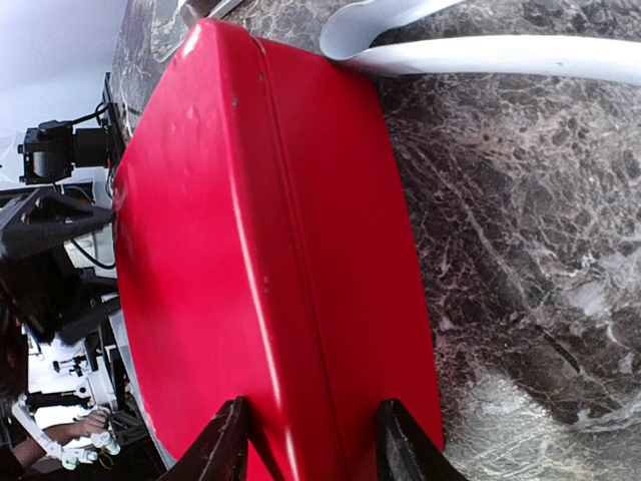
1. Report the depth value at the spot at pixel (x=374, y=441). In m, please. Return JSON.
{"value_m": 0.09}
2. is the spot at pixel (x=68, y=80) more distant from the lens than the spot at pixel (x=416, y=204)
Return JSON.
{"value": true}
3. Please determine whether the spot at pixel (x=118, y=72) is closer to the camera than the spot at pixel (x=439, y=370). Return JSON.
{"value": false}
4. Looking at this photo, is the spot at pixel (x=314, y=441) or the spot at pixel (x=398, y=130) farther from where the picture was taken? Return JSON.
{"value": "spot at pixel (x=398, y=130)"}
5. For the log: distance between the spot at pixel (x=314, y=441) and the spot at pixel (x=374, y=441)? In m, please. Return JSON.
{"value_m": 0.02}
